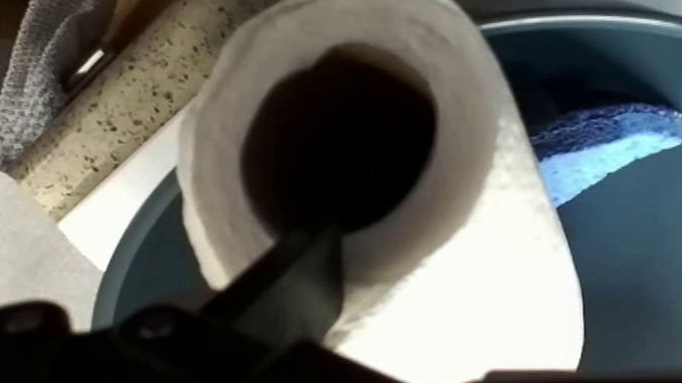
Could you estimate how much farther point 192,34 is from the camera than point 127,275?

~89 millimeters

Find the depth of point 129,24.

~525 millimeters

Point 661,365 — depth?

~355 millimeters

